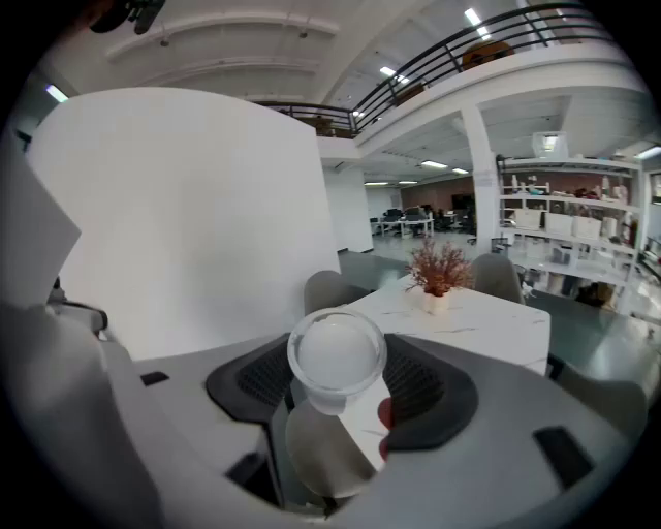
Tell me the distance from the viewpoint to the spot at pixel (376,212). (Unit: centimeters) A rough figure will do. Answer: about 489 centimeters
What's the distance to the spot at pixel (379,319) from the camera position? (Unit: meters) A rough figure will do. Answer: about 0.53 meters
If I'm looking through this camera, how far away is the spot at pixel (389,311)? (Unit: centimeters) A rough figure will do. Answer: about 56 centimeters
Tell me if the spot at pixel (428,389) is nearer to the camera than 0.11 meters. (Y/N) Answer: Y
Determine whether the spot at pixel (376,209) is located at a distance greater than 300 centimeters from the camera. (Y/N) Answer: Y
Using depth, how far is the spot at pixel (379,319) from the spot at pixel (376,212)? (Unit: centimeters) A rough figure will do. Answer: about 489 centimeters
